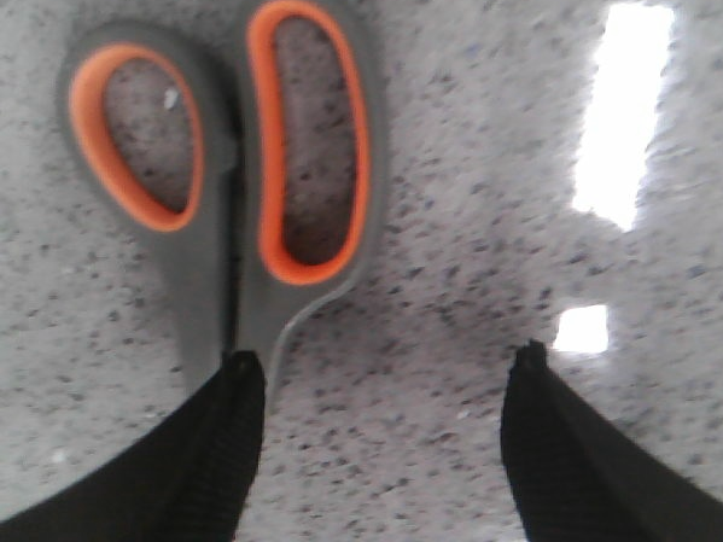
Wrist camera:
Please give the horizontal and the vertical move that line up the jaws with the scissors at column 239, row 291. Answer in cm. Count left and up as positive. 3.5, 0.6
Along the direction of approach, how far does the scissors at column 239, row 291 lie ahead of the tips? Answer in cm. 3.4
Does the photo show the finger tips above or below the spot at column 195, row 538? above
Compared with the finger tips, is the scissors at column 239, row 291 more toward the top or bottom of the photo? top
